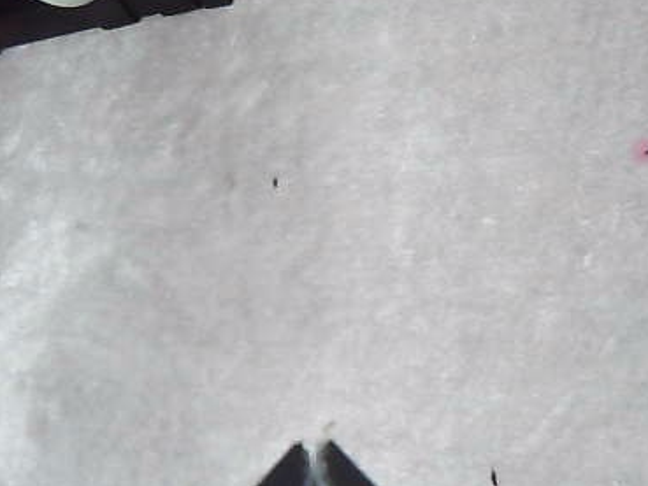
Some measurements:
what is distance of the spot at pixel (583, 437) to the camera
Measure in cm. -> Around 27.8 cm.
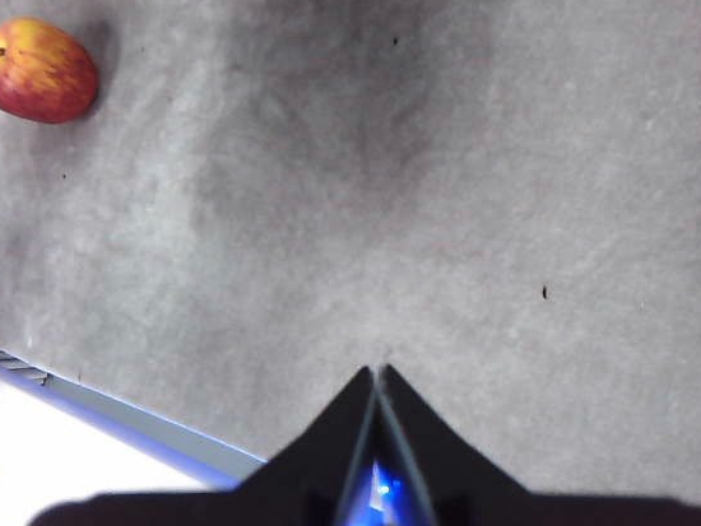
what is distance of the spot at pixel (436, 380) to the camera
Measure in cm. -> Around 29.4 cm.
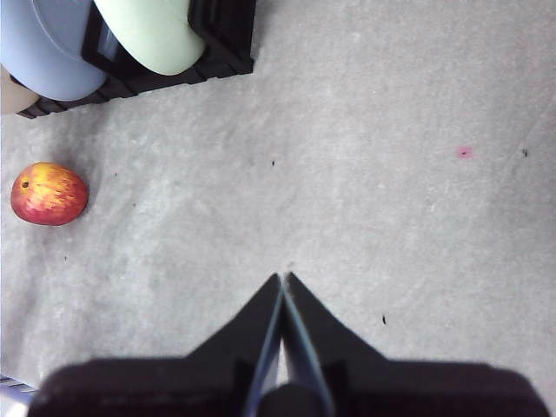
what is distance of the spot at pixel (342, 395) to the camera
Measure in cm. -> Around 6.0 cm.
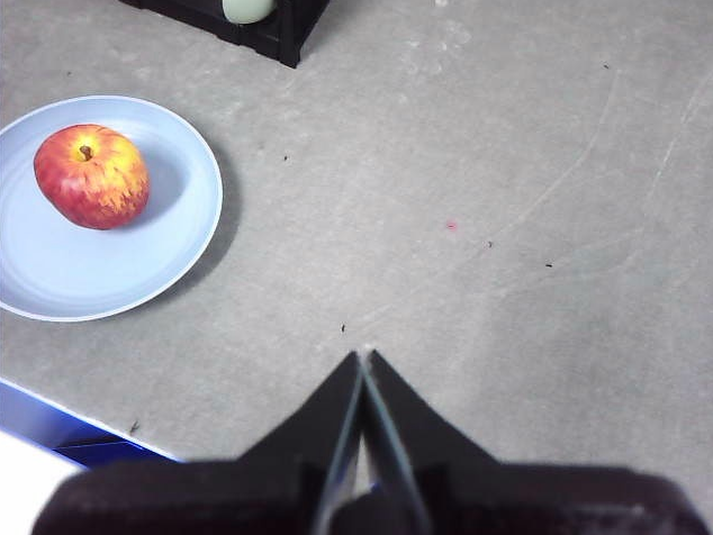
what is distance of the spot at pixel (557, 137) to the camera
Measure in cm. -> Around 48.1 cm.
